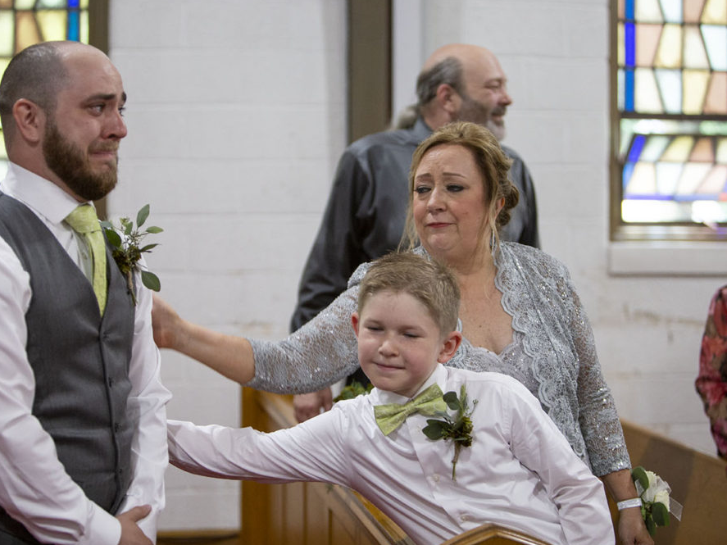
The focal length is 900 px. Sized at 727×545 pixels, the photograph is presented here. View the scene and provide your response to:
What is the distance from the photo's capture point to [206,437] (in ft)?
6.02

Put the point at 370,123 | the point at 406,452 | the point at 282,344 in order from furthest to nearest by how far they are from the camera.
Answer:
the point at 370,123 > the point at 282,344 > the point at 406,452

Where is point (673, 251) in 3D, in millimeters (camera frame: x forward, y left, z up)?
(4328, -1483, 102)

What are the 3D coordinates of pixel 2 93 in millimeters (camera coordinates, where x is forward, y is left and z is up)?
(1568, 633, 315)

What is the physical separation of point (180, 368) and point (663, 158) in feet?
8.56

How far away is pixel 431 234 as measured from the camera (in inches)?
79.7

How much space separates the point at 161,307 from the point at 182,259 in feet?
7.30

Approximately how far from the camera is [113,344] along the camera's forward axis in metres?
1.58

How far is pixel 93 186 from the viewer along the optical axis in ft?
5.17

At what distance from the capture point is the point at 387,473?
5.74 feet

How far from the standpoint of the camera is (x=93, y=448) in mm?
1546

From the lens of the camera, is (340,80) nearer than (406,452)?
No

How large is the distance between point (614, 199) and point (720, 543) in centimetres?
226

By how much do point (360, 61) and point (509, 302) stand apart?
89.4 inches

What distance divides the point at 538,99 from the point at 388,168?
152 cm

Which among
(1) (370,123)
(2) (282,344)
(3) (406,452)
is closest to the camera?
(3) (406,452)

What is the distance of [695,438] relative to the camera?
4419mm

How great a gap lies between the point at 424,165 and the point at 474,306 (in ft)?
1.12

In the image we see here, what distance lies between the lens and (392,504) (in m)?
1.77

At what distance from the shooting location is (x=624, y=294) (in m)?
4.33

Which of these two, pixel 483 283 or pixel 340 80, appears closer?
pixel 483 283

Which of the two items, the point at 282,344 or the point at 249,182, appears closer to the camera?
the point at 282,344

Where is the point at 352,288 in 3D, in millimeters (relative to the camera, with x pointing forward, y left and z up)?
(2100, 25, -36)
